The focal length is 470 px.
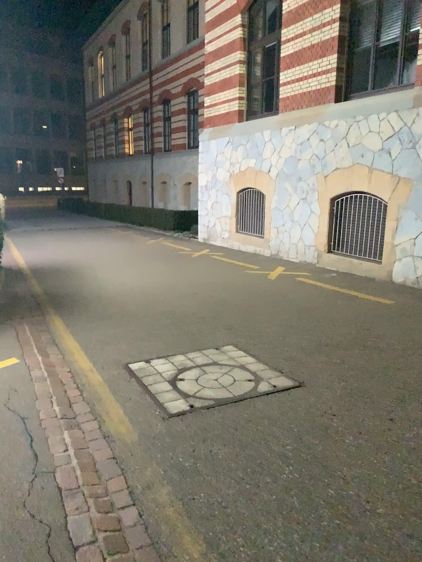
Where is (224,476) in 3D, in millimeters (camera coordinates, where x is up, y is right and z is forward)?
(-1065, 74, 2480)

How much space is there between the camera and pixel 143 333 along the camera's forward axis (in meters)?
4.77

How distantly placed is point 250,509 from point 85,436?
1.13 metres

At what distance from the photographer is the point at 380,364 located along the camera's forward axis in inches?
156

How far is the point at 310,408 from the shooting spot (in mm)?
3207

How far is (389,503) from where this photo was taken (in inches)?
89.0

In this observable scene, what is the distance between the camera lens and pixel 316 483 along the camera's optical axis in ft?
7.92

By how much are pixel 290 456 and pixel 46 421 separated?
1545mm

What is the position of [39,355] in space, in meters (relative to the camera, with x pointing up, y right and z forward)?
(-0.73, -1.53, 4.22)

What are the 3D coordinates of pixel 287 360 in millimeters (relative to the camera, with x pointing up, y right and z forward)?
(-740, 675, 4074)

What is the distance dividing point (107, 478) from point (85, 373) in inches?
60.4

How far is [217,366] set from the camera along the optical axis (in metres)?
3.94

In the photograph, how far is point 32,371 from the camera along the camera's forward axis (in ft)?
12.6

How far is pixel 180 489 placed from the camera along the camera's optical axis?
2.38m

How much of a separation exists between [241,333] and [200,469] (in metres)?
2.29

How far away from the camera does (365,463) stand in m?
2.57

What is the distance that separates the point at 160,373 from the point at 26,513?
1.73 metres
